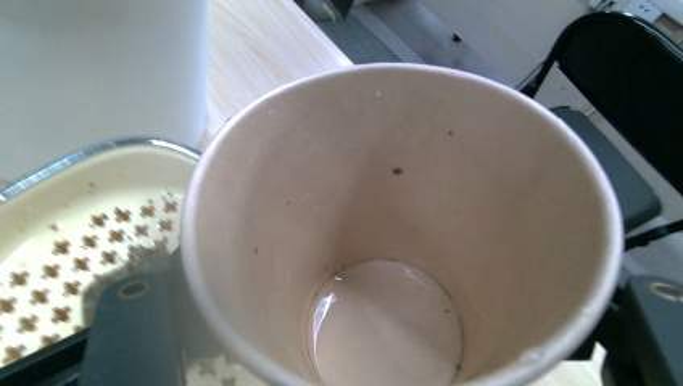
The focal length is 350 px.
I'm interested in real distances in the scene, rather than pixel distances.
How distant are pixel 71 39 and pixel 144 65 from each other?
39 mm

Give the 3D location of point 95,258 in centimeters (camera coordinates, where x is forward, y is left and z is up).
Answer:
(16.5, 11.6, -3.1)

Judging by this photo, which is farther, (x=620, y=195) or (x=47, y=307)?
(x=620, y=195)

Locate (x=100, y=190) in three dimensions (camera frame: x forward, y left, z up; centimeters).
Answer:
(17.5, 12.1, 0.1)

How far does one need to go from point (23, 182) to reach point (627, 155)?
1484 mm

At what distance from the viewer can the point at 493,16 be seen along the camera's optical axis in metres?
1.354

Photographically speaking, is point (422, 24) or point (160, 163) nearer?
point (160, 163)

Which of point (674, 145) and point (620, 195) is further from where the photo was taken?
point (620, 195)

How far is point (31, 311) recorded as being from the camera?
0.147 metres

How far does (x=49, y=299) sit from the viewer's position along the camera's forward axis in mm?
151

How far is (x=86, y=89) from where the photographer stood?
20.7 centimetres

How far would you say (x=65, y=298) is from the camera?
6.02 inches

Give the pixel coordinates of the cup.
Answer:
(403, 200)

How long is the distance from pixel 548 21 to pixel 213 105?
1319mm

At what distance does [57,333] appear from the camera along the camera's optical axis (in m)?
0.146

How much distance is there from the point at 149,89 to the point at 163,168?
0.081 metres

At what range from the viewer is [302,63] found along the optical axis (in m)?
0.448

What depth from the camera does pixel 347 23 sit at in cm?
173.5
